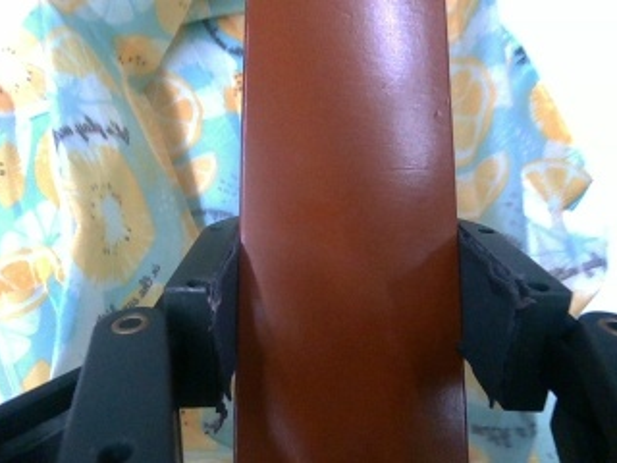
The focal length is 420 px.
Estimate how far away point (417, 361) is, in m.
0.081
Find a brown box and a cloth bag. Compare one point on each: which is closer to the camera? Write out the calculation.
Brown box: pixel (349, 145), depth ≈ 8.7 cm
Cloth bag: pixel (87, 193), depth ≈ 12.8 cm
Depths: 8.7 < 12.8
Answer: brown box
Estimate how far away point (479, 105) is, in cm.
15.7
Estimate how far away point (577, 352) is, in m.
0.062
